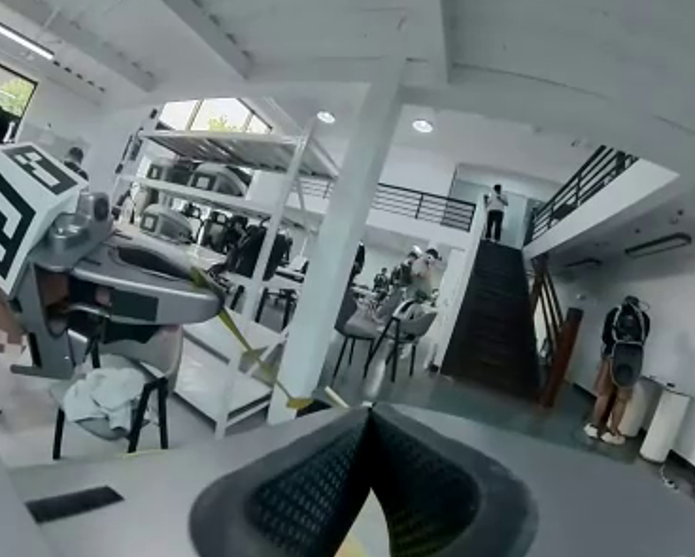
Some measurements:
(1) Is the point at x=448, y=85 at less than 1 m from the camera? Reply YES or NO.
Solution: NO
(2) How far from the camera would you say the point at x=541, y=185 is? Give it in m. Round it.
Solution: 6.4 m
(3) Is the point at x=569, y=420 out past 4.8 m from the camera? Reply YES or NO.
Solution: NO
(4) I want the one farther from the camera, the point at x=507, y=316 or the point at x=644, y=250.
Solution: the point at x=507, y=316
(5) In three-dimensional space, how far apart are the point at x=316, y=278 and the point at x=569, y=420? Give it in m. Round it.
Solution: 3.3 m
